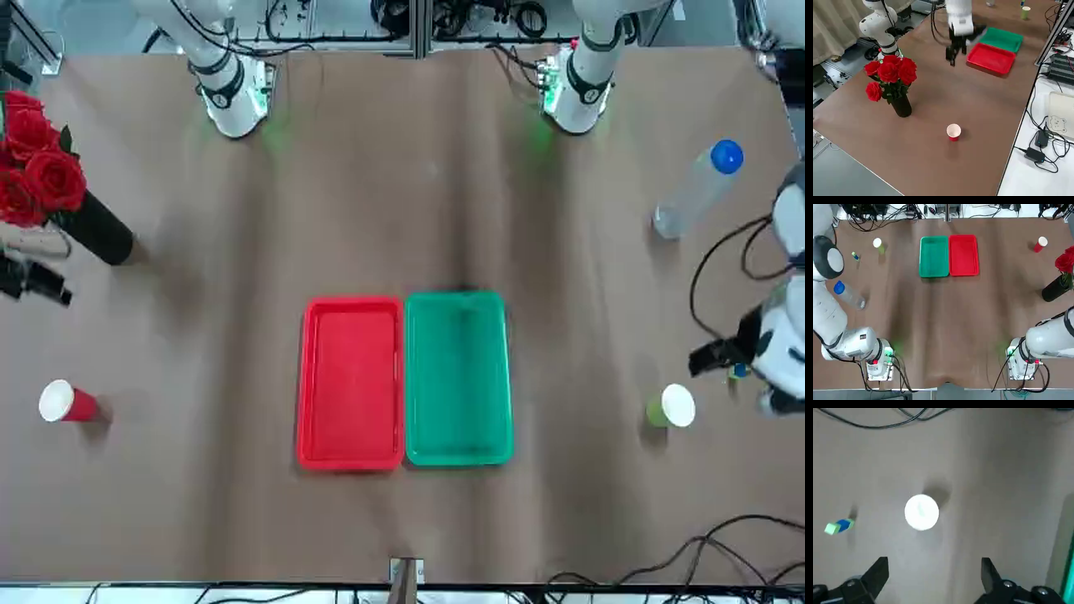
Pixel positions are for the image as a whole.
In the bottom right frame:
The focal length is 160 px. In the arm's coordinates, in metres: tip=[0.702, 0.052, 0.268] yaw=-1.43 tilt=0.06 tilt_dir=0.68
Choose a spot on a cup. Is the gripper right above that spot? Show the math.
Cup: at (922, 511)
Going straight down, the gripper lands at: (945, 519)
Error right in the image ≈ -0.047 m
Error up in the image ≈ 0.029 m
Image right, in the arm's axes = (cos(yaw), sin(yaw)) = (cos(-1.43), sin(-1.43)) = (0.140, -0.990)
Image up, in the arm's axes = (-sin(yaw), cos(yaw)) = (0.990, 0.140)
Move = error right * image right + error up * image up = -0.047 * (0.140, -0.990) + 0.029 * (0.990, 0.140) = (0.022, 0.051) m
New position = tip + move = (0.702, 0.052) + (0.022, 0.051) = (0.724, 0.103) m
Distance to move = sqrt(0.022^2 + 0.051^2) = 0.056 m
Lined up (within 0.02 m)? 0.056 >= 0.02, so no
